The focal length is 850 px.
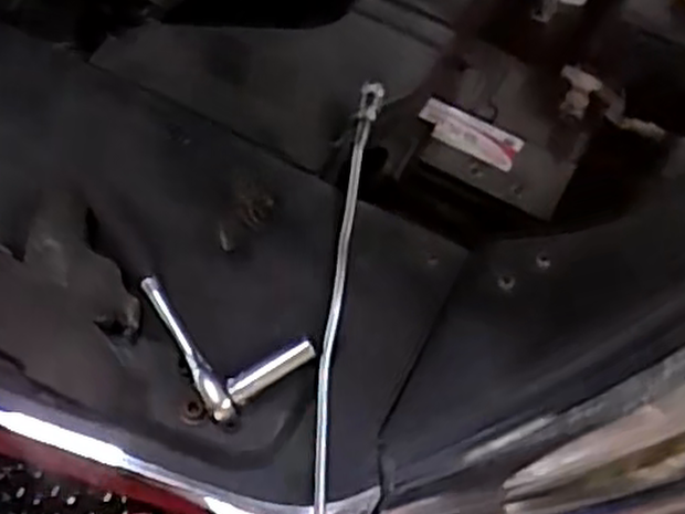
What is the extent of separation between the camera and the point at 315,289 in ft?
1.96

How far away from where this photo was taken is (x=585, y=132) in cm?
76.7

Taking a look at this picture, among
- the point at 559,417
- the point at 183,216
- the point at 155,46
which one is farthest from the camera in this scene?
the point at 155,46

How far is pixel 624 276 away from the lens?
59.6 cm

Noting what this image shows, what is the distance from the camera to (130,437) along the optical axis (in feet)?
1.85

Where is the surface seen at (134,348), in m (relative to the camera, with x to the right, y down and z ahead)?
(-0.150, 0.066, 0.606)

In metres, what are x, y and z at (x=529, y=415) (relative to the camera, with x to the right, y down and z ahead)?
(0.124, 0.105, 0.564)

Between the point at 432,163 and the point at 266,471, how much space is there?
0.32 m

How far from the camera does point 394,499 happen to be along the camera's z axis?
56.4 cm

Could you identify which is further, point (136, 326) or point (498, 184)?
point (498, 184)

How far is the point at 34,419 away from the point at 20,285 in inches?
3.76

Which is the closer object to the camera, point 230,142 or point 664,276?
point 664,276

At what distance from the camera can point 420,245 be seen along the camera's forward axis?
59.9 cm

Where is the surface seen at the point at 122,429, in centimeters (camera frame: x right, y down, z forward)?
(-14.8, 11.5, 56.5)

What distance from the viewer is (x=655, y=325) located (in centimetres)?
56.8

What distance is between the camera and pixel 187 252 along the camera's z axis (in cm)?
60.8

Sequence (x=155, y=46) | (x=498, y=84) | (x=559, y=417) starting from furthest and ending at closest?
1. (x=498, y=84)
2. (x=155, y=46)
3. (x=559, y=417)

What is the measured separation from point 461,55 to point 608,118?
14.5 cm

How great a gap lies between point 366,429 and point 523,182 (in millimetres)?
287

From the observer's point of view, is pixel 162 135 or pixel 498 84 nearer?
pixel 162 135

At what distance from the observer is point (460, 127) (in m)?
0.77

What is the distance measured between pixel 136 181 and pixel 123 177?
10 millimetres

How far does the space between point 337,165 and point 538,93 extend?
233mm
